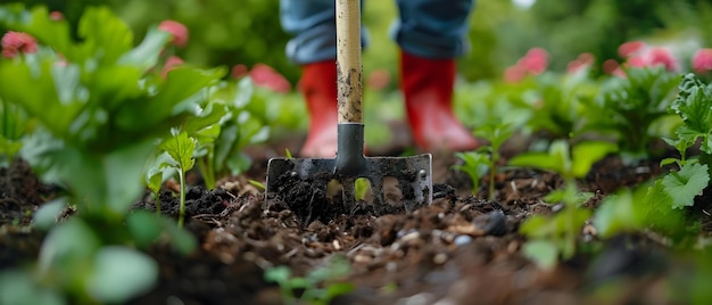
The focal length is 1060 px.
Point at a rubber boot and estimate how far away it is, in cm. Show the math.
Location: (432, 104)
Edge pixels: (413, 55), (449, 150)
Size in the image = √((449 − 413)² + (150 − 55)²) = 102 px
True size ≈ 22.2 cm
Distance = focal length × true size / size in the image = 1060 × 22.2 / 102 = 230.7 cm
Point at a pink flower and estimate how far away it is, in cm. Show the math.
Location: (653, 58)
Edge pixels: (628, 56), (677, 60)
Size in the image = √((677 − 628)² + (60 − 56)²) = 49 px
True size ≈ 12.4 cm
Distance = focal length × true size / size in the image = 1060 × 12.4 / 49 = 268.2 cm
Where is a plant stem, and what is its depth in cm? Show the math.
Location: (182, 197)
Edge pixels: (181, 227), (182, 167)
Size in the image = √((182 − 181)² + (227 − 167)²) = 60 px
True size ≈ 6.6 cm
Distance = focal length × true size / size in the image = 1060 × 6.6 / 60 = 116.6 cm
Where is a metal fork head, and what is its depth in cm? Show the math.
Location: (372, 172)
Edge pixels: (267, 179), (431, 180)
Size in the image = √((431 − 267)² + (180 − 179)²) = 164 px
True size ≈ 21.4 cm
Distance = focal length × true size / size in the image = 1060 × 21.4 / 164 = 138.3 cm
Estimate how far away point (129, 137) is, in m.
1.000
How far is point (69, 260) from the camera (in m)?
0.899
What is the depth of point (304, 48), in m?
2.127
